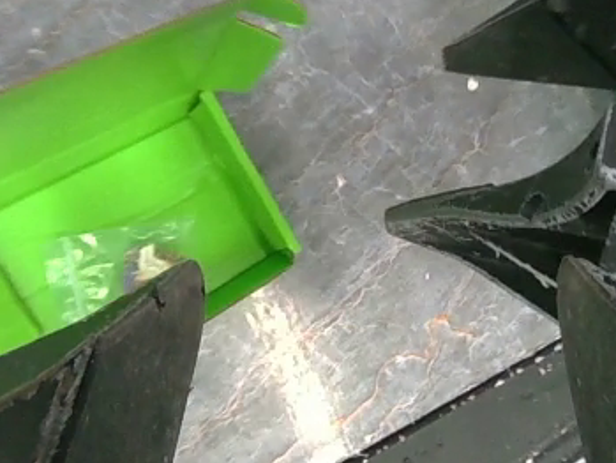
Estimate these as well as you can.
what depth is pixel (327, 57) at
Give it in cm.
Around 34.7 cm.
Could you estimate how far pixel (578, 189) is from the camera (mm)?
Around 163 mm.
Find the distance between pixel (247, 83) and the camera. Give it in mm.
Around 294 mm.
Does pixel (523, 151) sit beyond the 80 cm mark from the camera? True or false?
False.
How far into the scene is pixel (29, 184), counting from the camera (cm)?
Around 28.7 cm.
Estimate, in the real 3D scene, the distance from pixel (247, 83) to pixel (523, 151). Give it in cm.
Around 17.1 cm.
